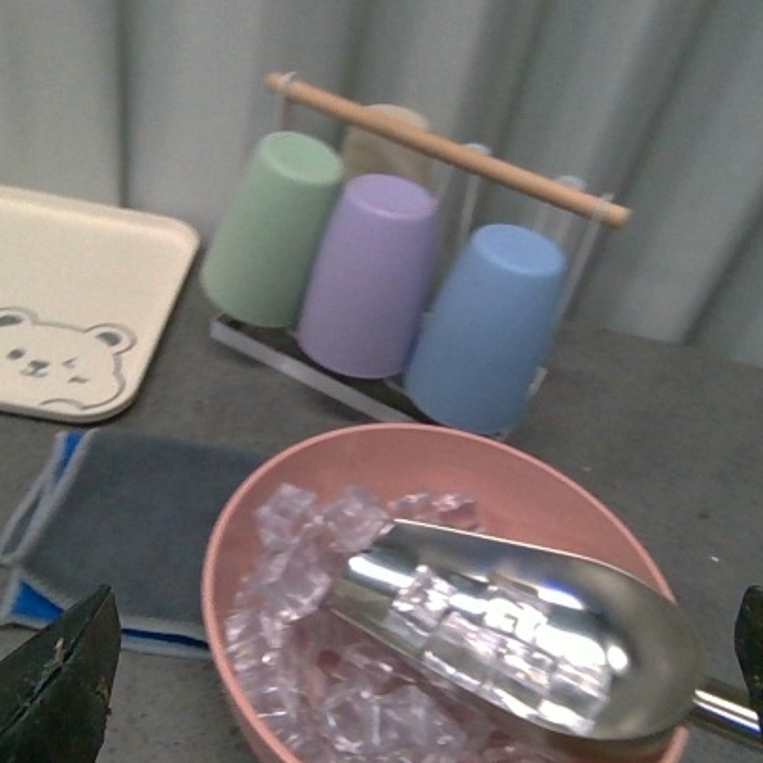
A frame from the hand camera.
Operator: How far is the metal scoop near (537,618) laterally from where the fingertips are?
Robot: 0.069 m right
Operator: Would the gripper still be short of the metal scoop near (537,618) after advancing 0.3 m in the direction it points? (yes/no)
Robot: no
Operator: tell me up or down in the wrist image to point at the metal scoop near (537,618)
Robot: down
